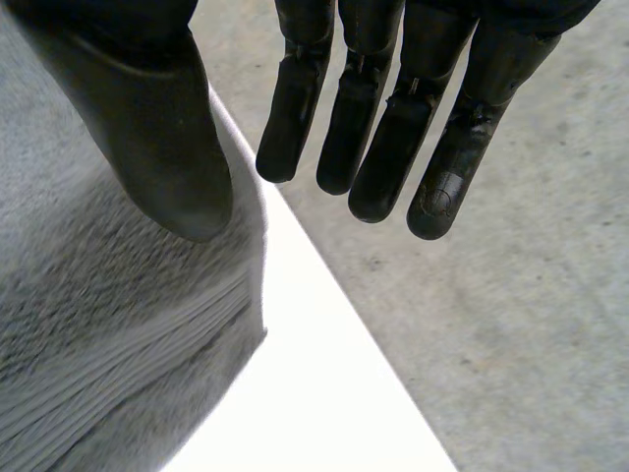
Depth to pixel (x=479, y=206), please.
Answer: 22.3 inches
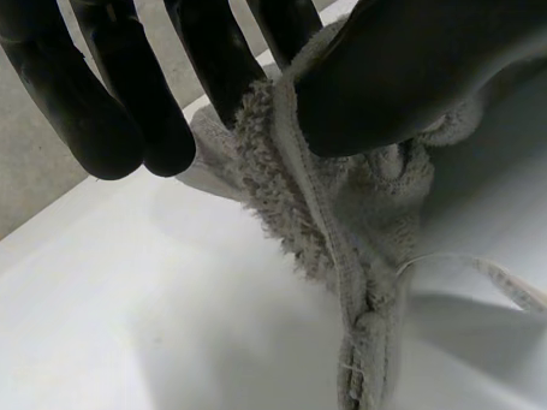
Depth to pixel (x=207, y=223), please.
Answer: 13.1 inches
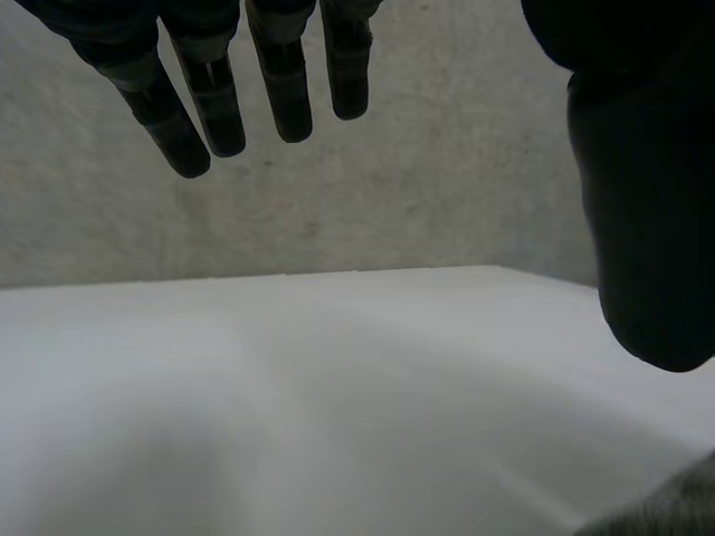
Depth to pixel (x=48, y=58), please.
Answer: 18.6 inches
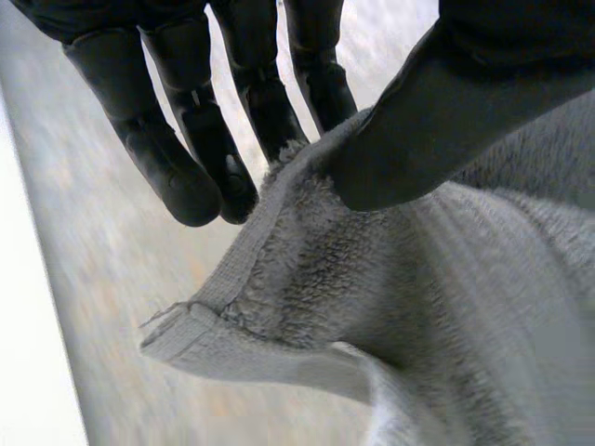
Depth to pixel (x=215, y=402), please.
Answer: 19.4 inches
